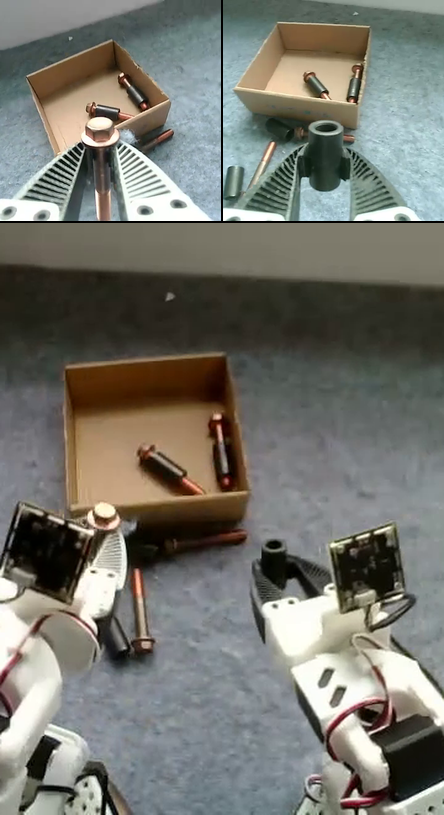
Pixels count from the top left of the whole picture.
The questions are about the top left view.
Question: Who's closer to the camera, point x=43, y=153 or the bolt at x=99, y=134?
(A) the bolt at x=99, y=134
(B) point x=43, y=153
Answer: A

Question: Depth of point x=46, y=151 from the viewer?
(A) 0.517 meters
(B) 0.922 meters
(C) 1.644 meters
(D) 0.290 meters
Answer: D

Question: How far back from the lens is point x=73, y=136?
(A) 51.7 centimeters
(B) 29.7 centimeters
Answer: B

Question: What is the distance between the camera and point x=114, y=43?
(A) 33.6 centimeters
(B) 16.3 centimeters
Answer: A

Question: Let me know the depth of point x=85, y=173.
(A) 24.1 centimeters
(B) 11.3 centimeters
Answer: B

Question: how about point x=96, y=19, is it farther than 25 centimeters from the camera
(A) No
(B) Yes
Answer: B

